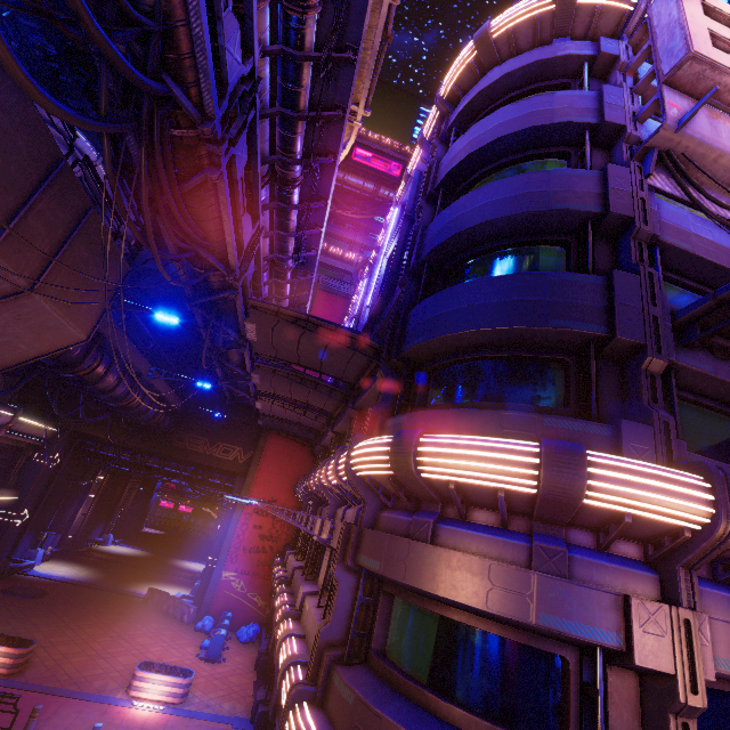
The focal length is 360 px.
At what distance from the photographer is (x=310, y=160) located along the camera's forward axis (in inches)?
428

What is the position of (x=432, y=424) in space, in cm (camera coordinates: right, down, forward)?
(130, 115, 698)

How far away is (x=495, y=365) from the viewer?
755cm

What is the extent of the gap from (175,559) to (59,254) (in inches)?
1608

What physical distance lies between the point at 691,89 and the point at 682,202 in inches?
110

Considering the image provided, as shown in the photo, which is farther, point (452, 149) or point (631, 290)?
point (452, 149)

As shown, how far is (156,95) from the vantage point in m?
6.29

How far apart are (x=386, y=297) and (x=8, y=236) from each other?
9.62m

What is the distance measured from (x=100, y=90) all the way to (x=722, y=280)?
12.8 metres

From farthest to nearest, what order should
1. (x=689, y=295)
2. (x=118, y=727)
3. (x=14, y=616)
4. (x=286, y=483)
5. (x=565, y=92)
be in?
(x=286, y=483) → (x=14, y=616) → (x=118, y=727) → (x=565, y=92) → (x=689, y=295)

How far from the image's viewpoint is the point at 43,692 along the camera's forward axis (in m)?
12.8

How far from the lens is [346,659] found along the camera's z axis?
6.60 m

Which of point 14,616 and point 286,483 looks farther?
point 286,483

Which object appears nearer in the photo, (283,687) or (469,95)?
(283,687)

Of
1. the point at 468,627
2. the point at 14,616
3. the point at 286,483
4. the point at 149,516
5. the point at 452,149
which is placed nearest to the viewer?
the point at 468,627

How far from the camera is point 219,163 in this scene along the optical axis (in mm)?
7887

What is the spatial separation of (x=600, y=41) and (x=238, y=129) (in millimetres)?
10181

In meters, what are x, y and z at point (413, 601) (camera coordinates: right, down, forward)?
(0.83, 4.07, 6.27)

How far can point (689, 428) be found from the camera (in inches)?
285

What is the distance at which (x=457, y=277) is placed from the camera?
9594 millimetres

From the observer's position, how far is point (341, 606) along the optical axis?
739 centimetres

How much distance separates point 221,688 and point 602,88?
83.5 feet

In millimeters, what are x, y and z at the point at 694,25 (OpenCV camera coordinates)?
(7255, -7481, 8047)
